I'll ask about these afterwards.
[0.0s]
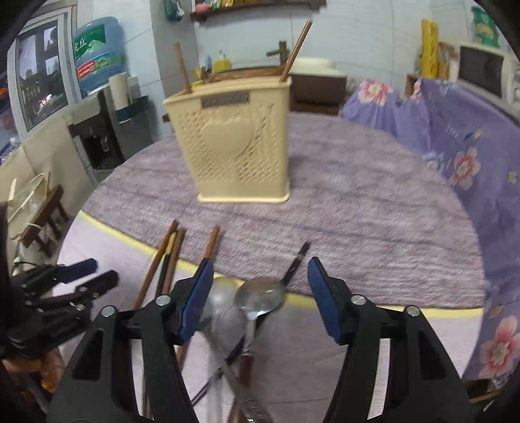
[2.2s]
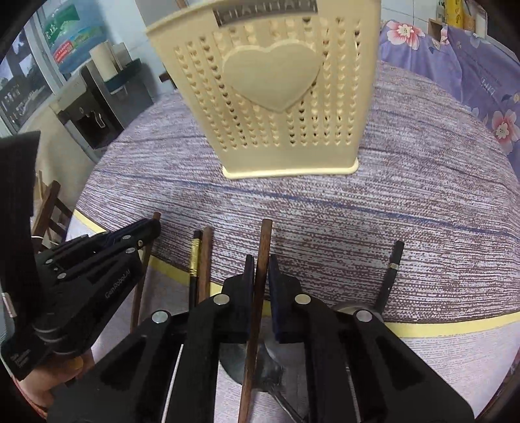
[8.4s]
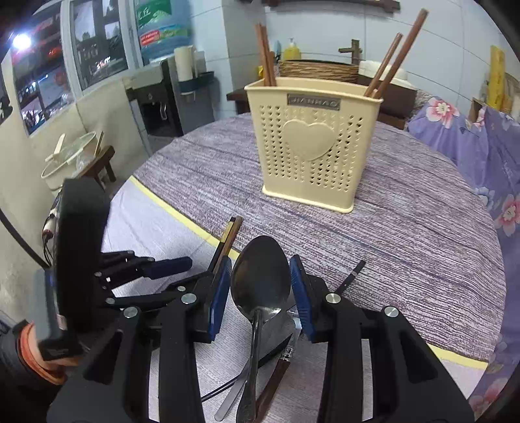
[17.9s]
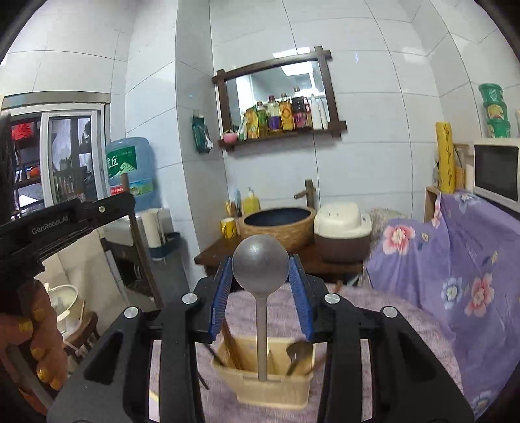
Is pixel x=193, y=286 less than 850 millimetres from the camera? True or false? False.
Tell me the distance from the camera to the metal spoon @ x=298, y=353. 231 millimetres, roughly.
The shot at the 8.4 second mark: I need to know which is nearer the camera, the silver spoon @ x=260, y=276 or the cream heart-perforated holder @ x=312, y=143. The silver spoon is the nearer one.
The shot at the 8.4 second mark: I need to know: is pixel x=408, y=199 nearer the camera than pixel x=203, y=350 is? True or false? False.
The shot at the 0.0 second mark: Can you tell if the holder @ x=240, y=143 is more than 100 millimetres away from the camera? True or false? True.
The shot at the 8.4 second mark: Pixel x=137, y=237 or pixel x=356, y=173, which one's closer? Pixel x=356, y=173 is closer to the camera.
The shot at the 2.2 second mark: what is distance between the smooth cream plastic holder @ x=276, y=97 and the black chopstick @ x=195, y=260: The distance is about 136 millimetres.
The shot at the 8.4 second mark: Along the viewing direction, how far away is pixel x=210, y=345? The depth is 155 millimetres.
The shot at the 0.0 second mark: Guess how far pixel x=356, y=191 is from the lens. The depth is 277 millimetres.
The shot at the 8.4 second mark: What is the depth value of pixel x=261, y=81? 215 millimetres or so.
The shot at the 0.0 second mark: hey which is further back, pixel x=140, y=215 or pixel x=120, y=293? Pixel x=140, y=215 is further.
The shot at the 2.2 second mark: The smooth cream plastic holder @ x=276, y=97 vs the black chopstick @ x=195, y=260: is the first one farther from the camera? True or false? False.
